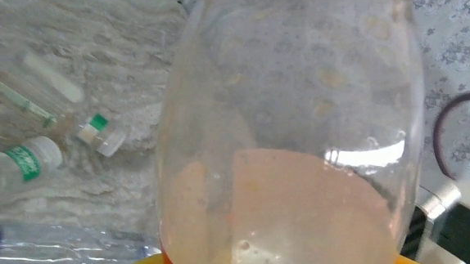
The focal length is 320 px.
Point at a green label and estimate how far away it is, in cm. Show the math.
Position in the image: (20, 154)
Edge pixels: (15, 147), (36, 178)
Size in pixels = sqrt((36 - 15)**2 + (178 - 147)**2) = 37 px
True size ~ 3.7 cm
Distance = focal length * true size / size in pixels = 320 * 3.7 / 37 = 32.0 cm
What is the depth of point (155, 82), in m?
0.580
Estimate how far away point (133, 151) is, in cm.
48.6
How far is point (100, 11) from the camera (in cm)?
55.2
